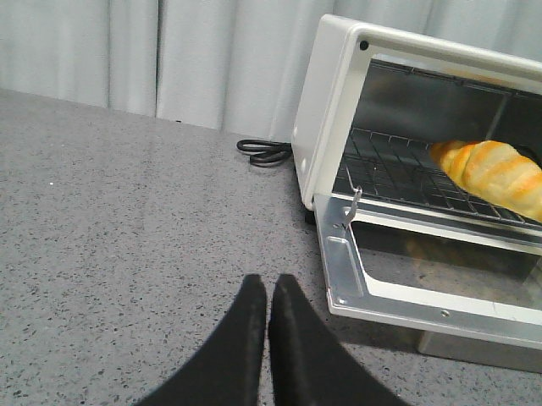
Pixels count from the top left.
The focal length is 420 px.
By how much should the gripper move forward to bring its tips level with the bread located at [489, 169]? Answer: Still 272 mm.
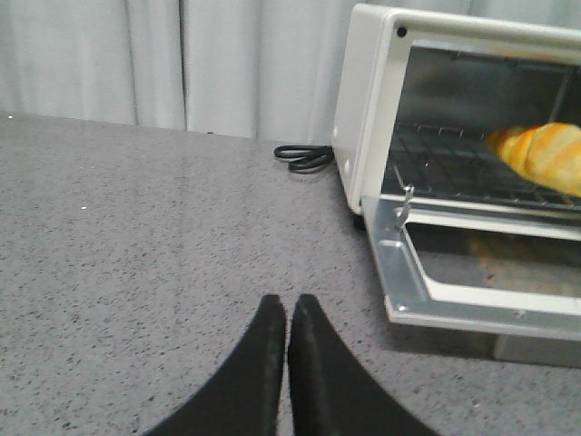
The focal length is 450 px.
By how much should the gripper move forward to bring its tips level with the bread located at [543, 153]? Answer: Still 271 mm.
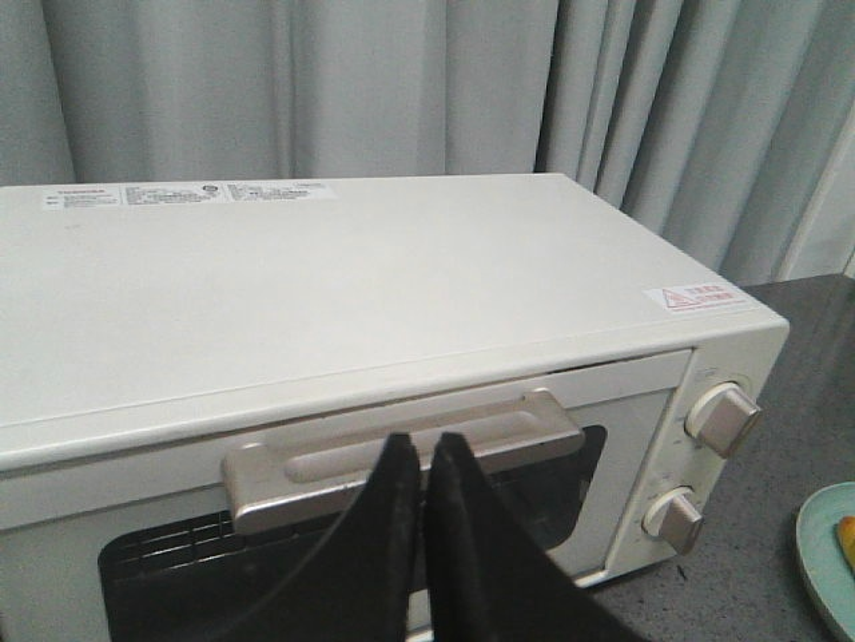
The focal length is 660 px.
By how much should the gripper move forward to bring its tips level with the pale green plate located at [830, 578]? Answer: Still 243 mm.
